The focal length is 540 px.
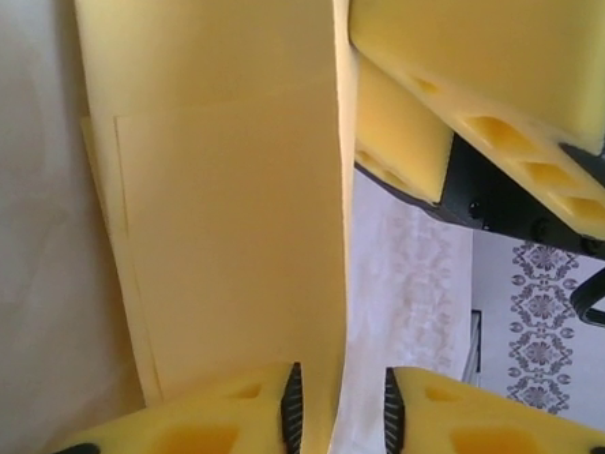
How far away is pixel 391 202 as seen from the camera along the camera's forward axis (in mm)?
237

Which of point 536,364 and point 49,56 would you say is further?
point 536,364

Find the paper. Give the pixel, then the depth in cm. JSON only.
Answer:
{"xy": [213, 137], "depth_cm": 7.5}

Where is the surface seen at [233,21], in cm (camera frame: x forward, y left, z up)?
(7.0, 0.9, 2.7)

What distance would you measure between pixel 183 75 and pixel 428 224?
0.853 ft

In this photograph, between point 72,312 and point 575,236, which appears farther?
point 575,236

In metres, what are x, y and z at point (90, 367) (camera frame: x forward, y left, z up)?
(0.084, 0.032, -0.021)

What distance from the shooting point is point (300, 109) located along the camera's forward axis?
0.073 meters

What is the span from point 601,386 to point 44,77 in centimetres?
67.5

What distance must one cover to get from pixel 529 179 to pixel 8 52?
0.255ft

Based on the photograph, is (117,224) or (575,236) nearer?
(117,224)

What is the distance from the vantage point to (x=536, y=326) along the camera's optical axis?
0.605m

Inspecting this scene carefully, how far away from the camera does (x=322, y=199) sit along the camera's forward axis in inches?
3.03

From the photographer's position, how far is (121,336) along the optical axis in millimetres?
90

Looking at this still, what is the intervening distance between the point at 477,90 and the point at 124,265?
0.189ft

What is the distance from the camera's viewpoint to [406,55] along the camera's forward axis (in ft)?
0.241

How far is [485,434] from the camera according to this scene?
0.233 feet

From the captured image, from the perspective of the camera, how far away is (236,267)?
0.269 ft
